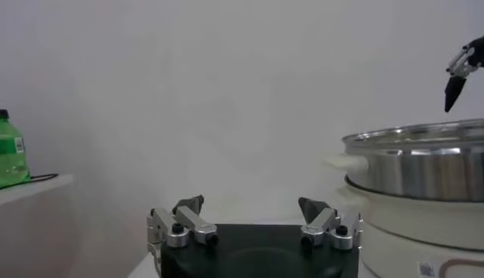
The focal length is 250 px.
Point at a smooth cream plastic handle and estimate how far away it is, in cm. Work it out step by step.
Position in the image: (350, 163)
Edges: (324, 159), (368, 166)
Apparent size = √((368 − 324)² + (166 − 159)²) = 45 px
Real size ≈ 7.1 cm
Depth = focal length × real size ÷ apparent size = 250 × 7.1 ÷ 45 = 39.4 cm
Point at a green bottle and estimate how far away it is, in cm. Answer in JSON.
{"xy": [13, 169], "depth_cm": 53.0}
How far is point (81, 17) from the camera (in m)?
0.676
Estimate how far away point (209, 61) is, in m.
0.654
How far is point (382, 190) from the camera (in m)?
0.356
